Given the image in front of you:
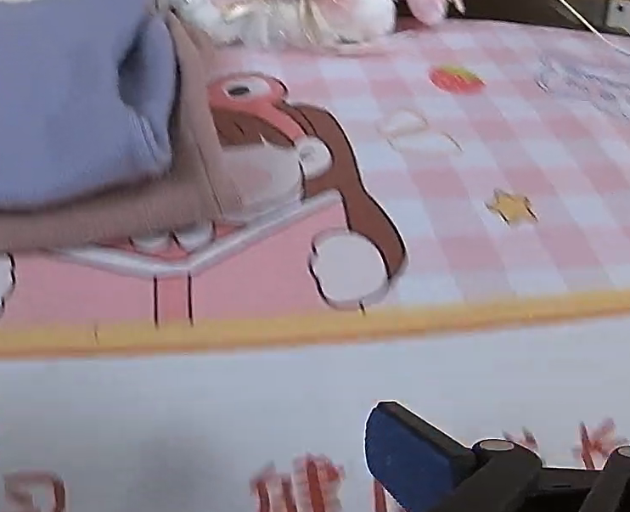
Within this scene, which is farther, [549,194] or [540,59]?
[540,59]

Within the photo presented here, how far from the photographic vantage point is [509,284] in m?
0.26

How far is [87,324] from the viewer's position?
0.23m

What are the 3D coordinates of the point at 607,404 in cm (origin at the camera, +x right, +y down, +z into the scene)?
(11.3, 5.4, 21.7)

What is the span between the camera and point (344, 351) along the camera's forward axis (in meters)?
0.23

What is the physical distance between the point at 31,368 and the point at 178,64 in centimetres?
16.1

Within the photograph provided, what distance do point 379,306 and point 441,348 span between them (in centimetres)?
3.1

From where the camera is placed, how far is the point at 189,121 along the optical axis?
25.7cm

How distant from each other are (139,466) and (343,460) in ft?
0.21

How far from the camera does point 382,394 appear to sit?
21.8 cm

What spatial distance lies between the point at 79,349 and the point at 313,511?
10.7cm

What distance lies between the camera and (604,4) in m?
0.77

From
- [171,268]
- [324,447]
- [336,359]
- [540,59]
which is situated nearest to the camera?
[324,447]

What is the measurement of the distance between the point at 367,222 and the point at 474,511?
0.708ft

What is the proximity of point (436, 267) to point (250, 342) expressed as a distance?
3.46 inches

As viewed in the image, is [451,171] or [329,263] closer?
[329,263]

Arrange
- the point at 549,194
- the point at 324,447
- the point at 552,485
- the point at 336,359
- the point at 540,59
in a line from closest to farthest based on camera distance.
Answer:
1. the point at 552,485
2. the point at 324,447
3. the point at 336,359
4. the point at 549,194
5. the point at 540,59

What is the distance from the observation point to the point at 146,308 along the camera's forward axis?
241 millimetres

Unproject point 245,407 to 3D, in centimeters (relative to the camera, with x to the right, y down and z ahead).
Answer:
(-2.2, 5.1, 21.0)

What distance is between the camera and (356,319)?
0.798 feet

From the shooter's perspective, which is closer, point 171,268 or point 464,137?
point 171,268

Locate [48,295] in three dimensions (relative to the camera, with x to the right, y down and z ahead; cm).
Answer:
(-10.8, 1.7, 24.3)

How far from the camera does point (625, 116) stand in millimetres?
384
